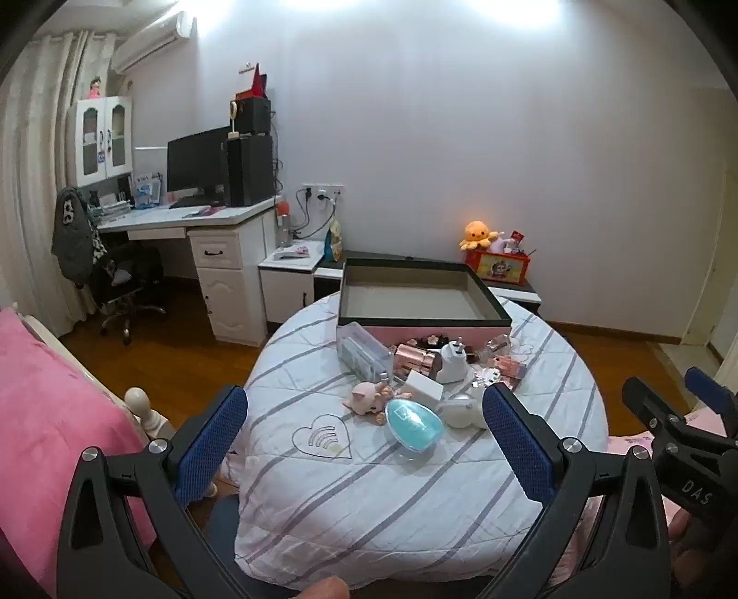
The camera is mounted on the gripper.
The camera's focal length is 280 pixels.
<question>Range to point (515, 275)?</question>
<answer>around 1386 mm</answer>
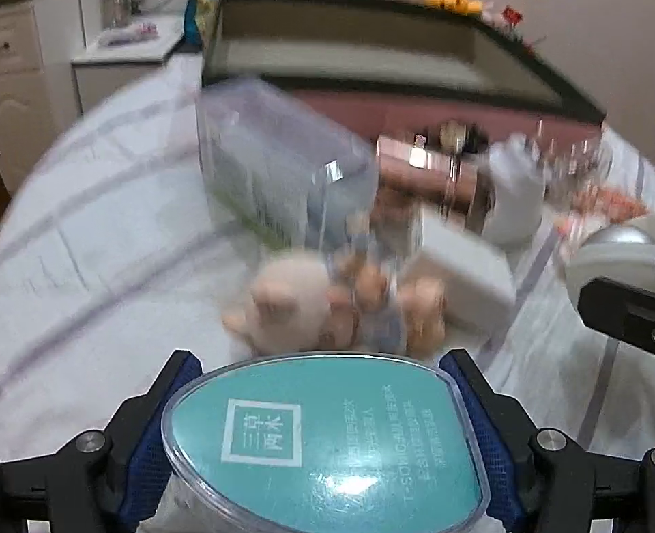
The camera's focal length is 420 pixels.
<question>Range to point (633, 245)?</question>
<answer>around 130 mm</answer>
